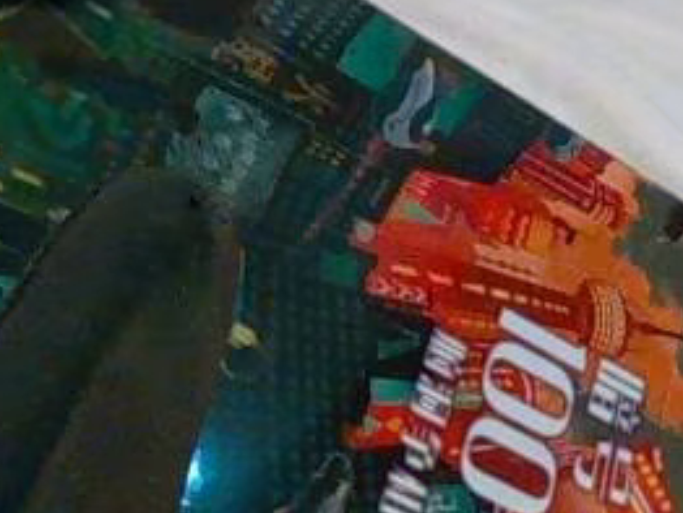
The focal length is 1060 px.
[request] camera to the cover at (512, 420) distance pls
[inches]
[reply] About 8.8 in from the camera.
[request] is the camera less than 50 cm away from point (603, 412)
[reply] yep
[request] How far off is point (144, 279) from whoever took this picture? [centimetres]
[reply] Point (144, 279) sits about 8.2 cm away.
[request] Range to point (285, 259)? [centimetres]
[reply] Roughly 21.4 cm from the viewpoint.
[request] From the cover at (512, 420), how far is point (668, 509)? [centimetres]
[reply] Just about 4.2 cm.
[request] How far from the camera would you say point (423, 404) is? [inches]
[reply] Roughly 8.4 in.
